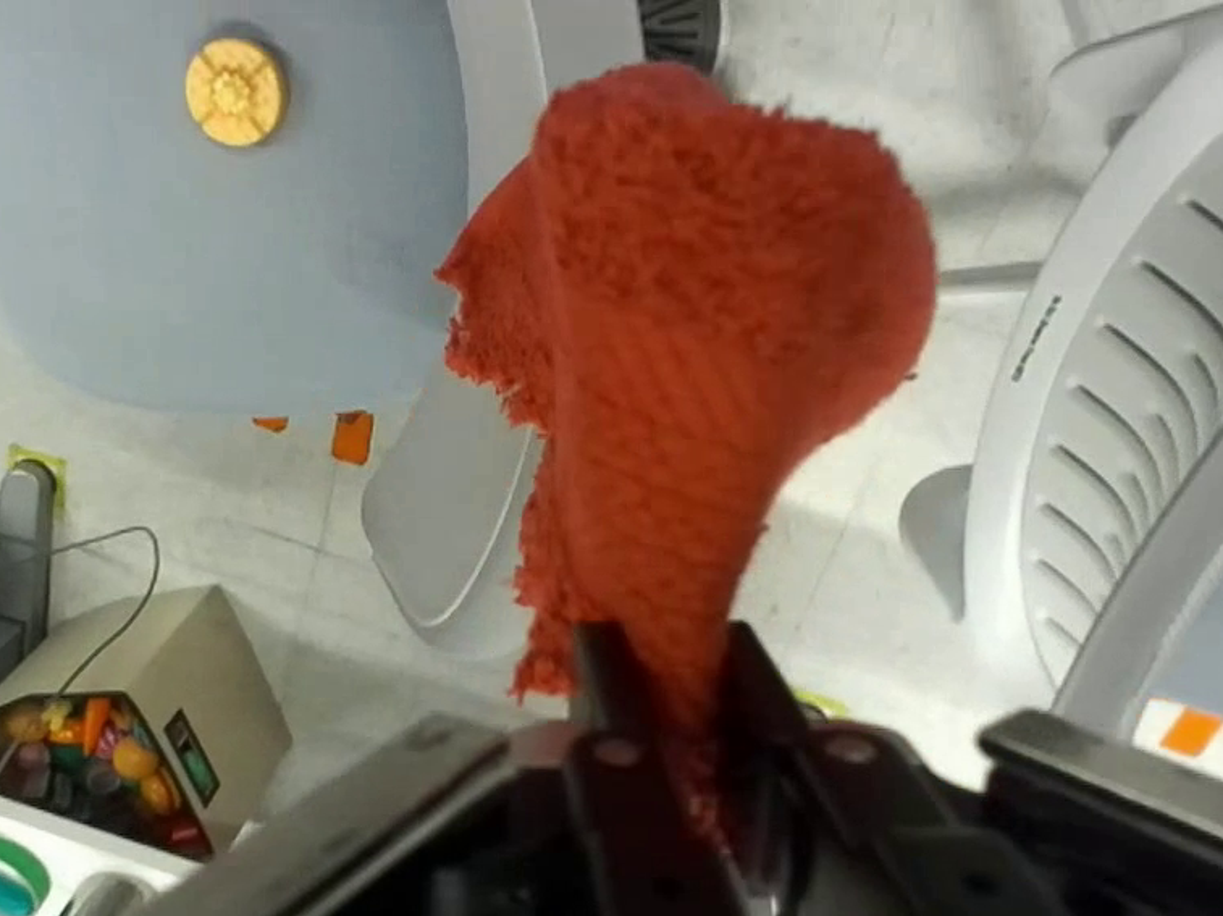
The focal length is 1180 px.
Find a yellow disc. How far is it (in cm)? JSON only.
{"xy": [236, 94], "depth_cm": 85.9}
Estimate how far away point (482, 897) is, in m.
0.12
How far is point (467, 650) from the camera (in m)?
0.57
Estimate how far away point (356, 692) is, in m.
1.68
